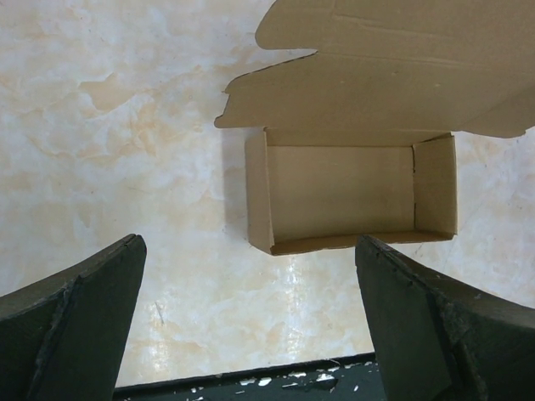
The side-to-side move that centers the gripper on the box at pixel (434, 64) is 112 millimetres right.
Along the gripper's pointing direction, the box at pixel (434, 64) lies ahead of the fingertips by 121 millimetres.
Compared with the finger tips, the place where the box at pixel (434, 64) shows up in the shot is higher.
